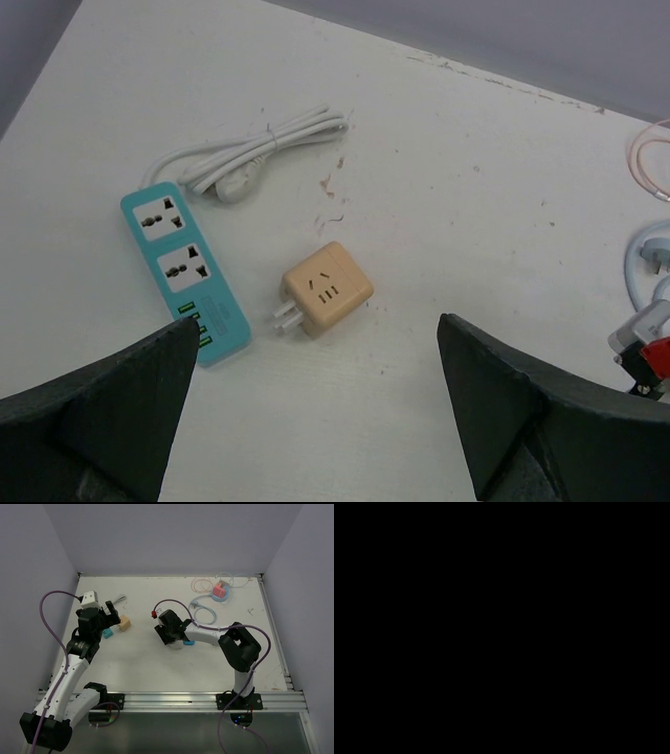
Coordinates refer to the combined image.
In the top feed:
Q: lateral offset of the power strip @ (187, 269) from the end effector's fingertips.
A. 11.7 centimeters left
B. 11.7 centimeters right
A.
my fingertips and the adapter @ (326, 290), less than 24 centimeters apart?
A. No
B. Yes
B.
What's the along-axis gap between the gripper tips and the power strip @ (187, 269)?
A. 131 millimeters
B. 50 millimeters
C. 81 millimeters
A.
